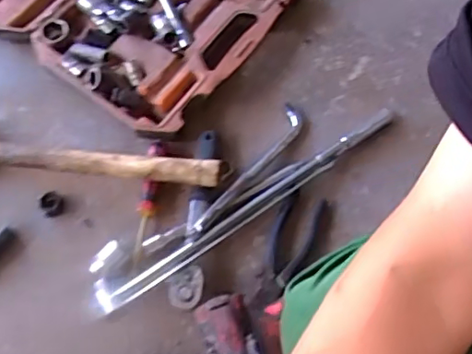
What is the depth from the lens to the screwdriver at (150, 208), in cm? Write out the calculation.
Edges: (159, 141), (136, 261)
Physical span across the line of sight ≈ 16.6 cm
Span in pixels = √((159 - 136)² + (261 - 141)²) = 122 px
Focal length ≈ 550 px
Depth = focal length · physical span / span in pixels = 550 · 16.6 / 122 = 74.8 cm
